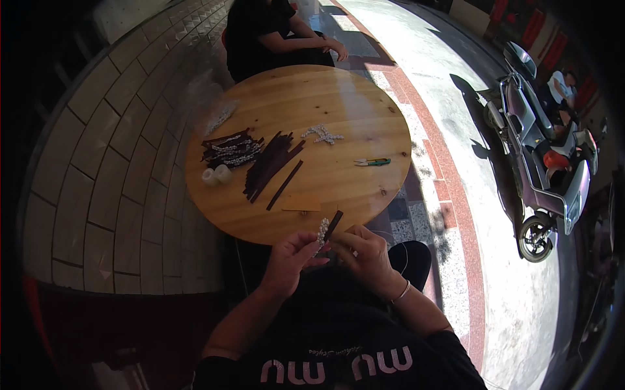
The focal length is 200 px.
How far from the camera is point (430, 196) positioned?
1.057m

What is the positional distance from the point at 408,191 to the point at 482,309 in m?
0.940

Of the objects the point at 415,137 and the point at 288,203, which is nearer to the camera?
the point at 288,203

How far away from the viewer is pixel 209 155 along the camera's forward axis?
1.722 feet

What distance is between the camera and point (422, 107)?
52.93 inches

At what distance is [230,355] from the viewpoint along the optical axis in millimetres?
227

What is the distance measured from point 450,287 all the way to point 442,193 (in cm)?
56.8

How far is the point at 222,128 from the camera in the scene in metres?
0.571

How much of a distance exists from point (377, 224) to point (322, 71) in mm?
770

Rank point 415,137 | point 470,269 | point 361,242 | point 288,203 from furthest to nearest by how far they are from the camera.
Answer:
point 415,137
point 470,269
point 288,203
point 361,242

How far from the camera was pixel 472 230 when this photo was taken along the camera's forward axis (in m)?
1.010

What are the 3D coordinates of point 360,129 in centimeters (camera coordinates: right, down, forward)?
(12.0, -26.4, 56.6)

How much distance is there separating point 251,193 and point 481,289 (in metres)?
1.376

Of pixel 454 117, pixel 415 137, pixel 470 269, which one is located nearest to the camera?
pixel 470 269

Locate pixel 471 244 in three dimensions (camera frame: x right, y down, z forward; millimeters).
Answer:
(946, 187, 981)

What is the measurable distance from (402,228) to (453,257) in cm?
37.3

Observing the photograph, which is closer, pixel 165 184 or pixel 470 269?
pixel 165 184

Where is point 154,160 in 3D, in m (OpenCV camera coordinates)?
(-0.553, -0.181, 0.469)

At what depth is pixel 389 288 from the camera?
287mm

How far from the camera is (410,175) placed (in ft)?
3.517

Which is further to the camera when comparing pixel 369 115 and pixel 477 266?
pixel 477 266

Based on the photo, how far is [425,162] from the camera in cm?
114.0

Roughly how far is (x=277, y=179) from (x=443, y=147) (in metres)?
1.275
